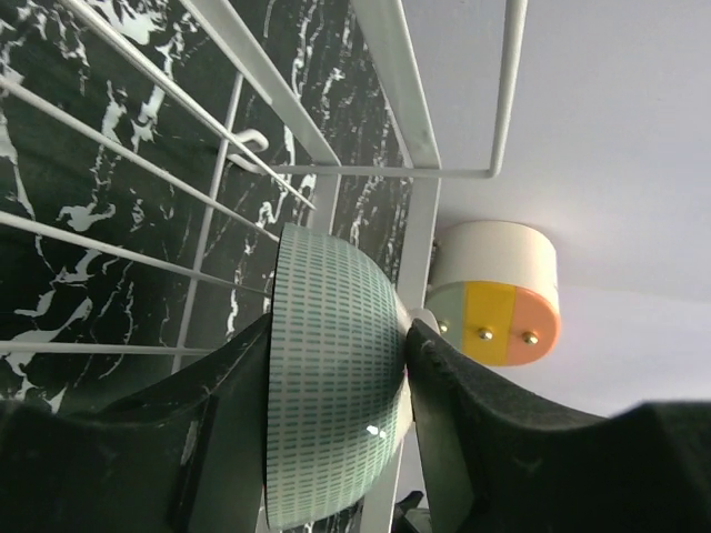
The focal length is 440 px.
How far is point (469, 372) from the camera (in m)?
0.094
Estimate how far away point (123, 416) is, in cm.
6.3
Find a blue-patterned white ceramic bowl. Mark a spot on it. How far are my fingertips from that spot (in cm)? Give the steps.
Where the fingertips would meet: at (342, 324), depth ≈ 14.9 cm
Blue-patterned white ceramic bowl: at (339, 394), depth ≈ 11.9 cm
Forward = object depth − fingertip depth = 11.9 − 14.9 = -3.0 cm
Right of the fingertips ≈ 0.0 cm
Down from the fingertips ≈ 1.5 cm
Straight-line distance = √(forward² + right² + down²) = √((-3.0)² + 0.0² + 1.5²) = 3.4 cm
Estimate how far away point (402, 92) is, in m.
0.161
